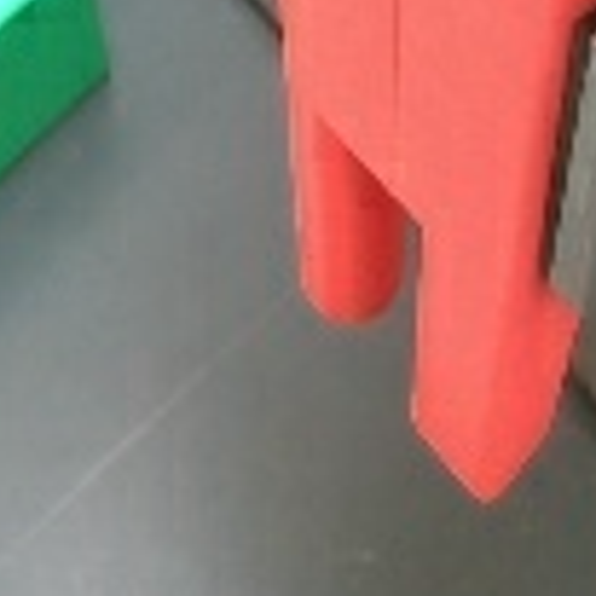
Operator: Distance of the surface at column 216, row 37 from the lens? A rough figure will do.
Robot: 397 millimeters
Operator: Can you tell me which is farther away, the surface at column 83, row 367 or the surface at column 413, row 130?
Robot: The surface at column 83, row 367
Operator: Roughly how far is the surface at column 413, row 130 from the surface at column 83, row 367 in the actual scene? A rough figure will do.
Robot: 212 millimeters
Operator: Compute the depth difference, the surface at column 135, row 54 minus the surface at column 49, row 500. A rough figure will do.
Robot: 88 millimeters
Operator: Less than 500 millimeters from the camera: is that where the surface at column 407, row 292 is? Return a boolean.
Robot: True
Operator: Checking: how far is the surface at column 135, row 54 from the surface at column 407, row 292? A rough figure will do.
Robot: 144 millimeters
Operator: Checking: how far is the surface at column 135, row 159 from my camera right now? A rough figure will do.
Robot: 367 millimeters
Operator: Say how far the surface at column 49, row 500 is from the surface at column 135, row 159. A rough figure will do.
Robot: 112 millimeters
